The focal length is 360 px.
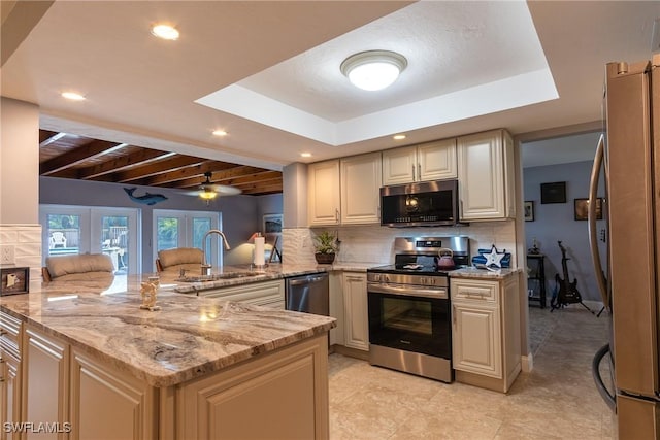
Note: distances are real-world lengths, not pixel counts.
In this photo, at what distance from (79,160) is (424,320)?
4309mm

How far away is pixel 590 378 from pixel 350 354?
2.05 meters

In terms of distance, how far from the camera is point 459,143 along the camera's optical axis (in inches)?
128

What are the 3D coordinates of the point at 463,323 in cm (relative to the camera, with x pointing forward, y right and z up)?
(290, 107, -83)

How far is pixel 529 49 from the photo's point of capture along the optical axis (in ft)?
7.04

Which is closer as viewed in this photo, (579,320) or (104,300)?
(104,300)

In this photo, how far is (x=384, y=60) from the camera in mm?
2166

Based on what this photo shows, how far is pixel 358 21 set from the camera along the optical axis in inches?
59.2

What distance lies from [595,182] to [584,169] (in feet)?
17.4

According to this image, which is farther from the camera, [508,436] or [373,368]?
[373,368]

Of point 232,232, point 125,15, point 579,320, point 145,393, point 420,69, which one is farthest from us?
point 232,232

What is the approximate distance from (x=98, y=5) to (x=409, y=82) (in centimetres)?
191

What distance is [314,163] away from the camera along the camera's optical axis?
14.2 ft

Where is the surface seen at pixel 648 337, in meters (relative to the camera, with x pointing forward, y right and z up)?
(1.10, 0.96, -0.36)

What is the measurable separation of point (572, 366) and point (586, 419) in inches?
40.5

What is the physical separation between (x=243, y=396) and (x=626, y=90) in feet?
5.06

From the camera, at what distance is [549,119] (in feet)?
9.32

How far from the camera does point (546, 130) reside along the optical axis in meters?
3.15

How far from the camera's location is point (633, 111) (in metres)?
1.13

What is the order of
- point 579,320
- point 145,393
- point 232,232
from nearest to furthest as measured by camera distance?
point 145,393 → point 579,320 → point 232,232

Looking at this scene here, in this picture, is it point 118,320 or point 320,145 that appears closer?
point 118,320

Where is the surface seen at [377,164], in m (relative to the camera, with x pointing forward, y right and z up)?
(3.76, 0.50, 0.58)

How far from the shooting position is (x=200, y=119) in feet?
8.84
